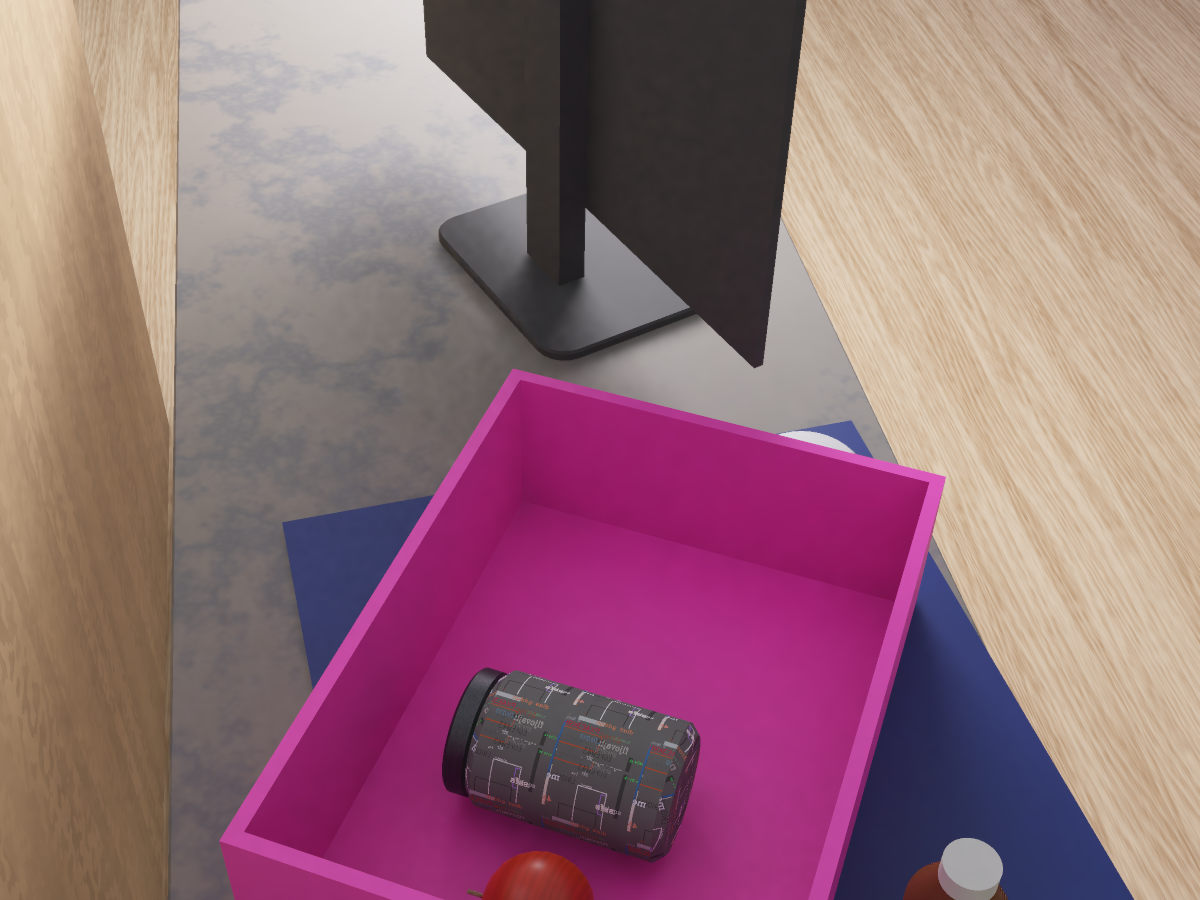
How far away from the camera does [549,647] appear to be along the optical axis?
1.044 m

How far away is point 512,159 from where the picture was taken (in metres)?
1.488

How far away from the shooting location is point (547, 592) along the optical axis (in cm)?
108.0

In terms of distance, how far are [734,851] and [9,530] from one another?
2.263ft

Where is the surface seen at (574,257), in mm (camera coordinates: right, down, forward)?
(-22, -163, 1318)

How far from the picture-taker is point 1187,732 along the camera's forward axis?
2.062 m

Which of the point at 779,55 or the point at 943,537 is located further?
the point at 943,537

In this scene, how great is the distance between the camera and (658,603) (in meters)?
1.075

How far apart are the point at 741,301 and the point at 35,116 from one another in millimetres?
875

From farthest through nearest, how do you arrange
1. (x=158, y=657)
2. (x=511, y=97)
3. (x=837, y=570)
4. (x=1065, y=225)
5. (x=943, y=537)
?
(x=1065, y=225) → (x=943, y=537) → (x=158, y=657) → (x=511, y=97) → (x=837, y=570)

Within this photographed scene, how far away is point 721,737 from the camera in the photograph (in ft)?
3.258

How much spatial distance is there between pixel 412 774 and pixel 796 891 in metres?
0.244

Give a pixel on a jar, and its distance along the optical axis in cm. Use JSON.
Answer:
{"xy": [572, 761], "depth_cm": 88.5}

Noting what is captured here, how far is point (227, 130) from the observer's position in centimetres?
151.5

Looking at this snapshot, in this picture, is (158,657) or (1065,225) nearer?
(158,657)

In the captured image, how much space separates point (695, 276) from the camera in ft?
3.851

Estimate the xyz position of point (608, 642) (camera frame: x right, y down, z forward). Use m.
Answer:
(0.006, 0.129, 1.048)

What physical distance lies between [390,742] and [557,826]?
0.461ft
